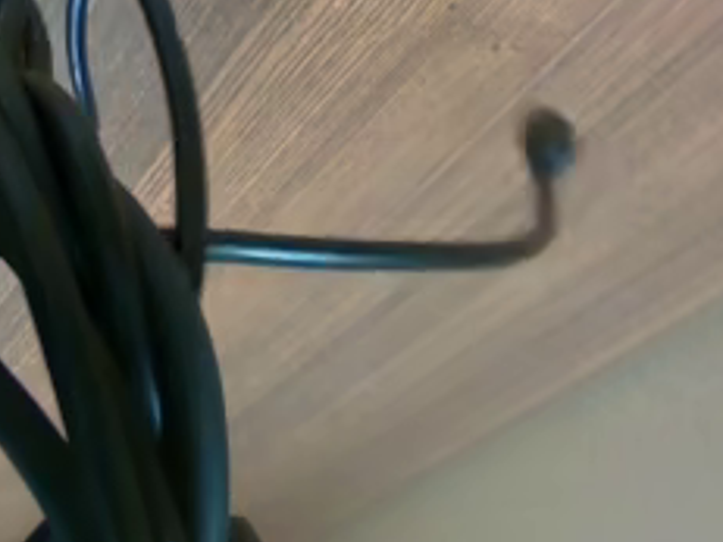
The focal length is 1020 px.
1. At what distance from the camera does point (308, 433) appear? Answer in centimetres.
That's 58.3 cm.
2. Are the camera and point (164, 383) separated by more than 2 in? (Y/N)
Y
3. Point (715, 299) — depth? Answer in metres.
I'd say 0.588 m.
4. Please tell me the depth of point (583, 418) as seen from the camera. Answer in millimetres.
Approximately 672 mm.
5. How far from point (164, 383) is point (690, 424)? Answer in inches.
Straight line: 22.9 in.
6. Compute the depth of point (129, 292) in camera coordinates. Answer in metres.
It's roughly 0.081 m from the lens.
